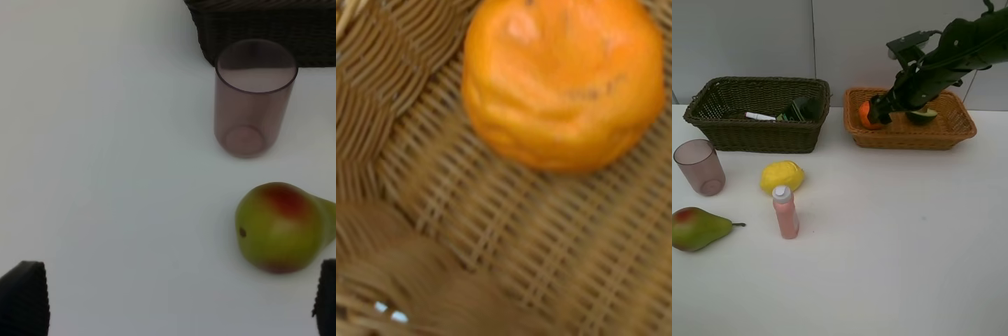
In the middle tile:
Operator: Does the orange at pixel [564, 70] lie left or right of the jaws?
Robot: right
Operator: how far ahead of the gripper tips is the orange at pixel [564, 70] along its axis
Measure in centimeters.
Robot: 6.3 cm
